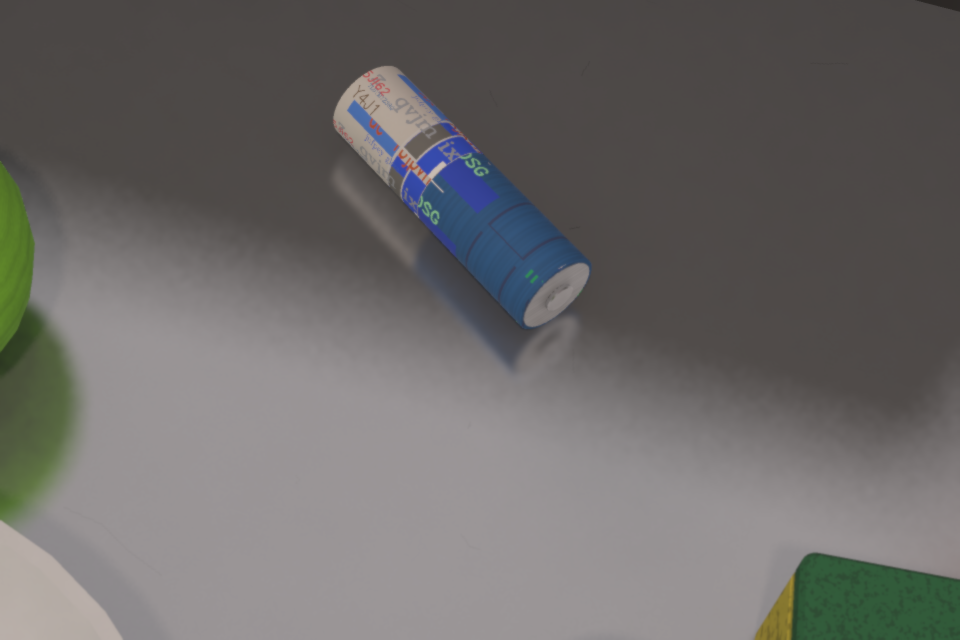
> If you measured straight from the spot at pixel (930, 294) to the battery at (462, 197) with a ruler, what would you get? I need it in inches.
~4.5 inches.
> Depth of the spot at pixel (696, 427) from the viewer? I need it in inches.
~12.6 inches.
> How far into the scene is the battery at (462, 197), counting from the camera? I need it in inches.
~12.8 inches.
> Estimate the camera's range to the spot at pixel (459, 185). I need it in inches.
~12.9 inches.
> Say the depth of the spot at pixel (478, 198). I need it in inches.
~12.8 inches.
